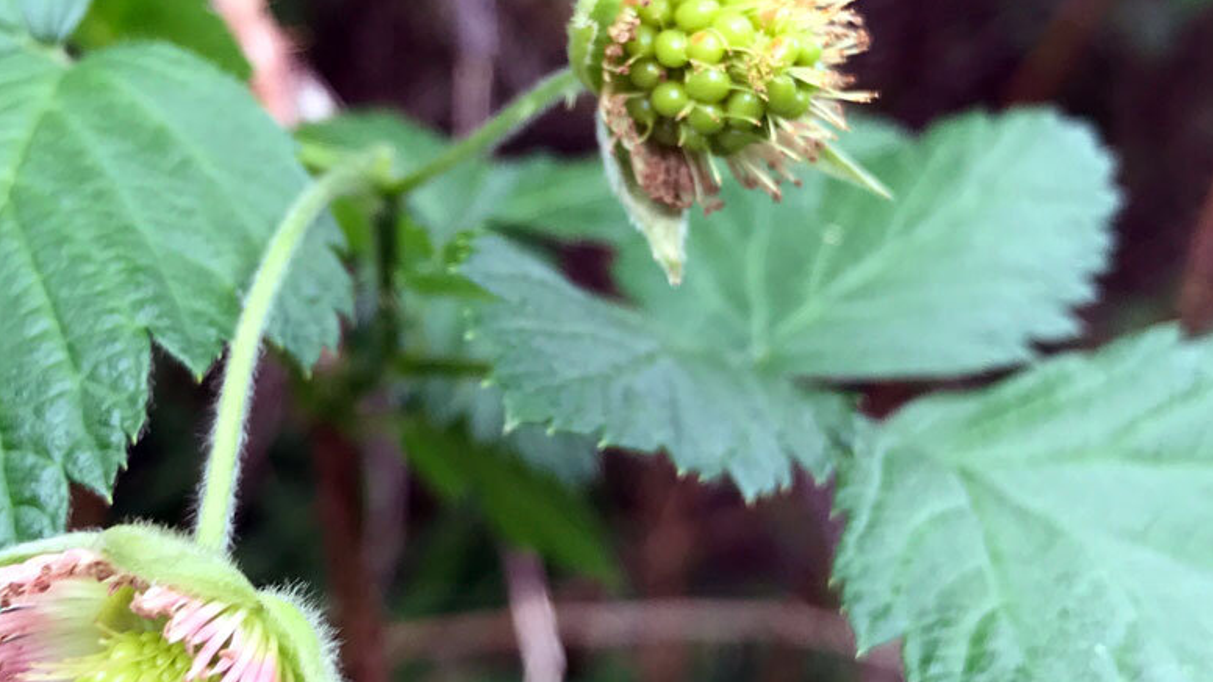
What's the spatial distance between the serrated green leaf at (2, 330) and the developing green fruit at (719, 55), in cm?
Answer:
4.4
